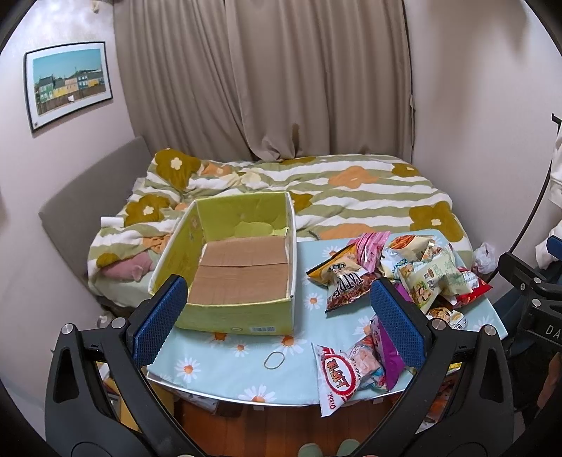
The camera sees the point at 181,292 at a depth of 103 millimetres.
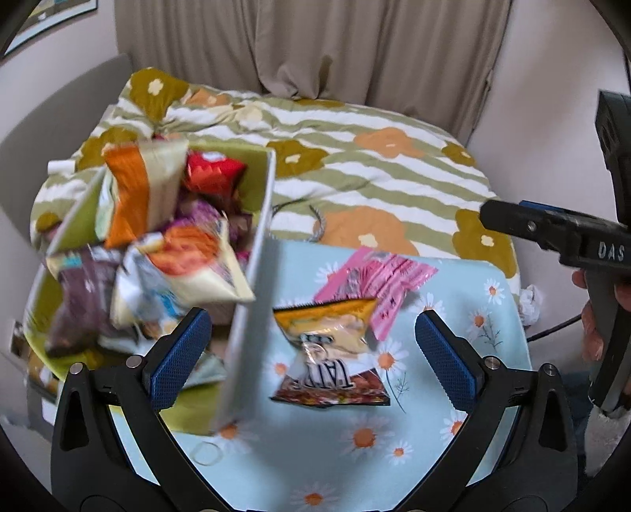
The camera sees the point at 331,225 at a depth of 661 millimetres.
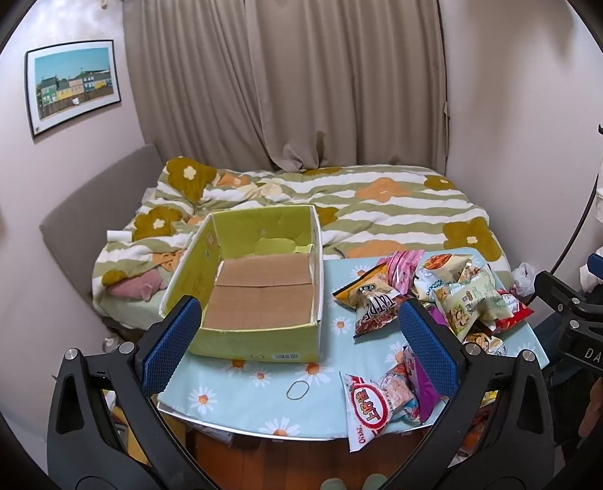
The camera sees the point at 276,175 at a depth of 1386 millimetres.
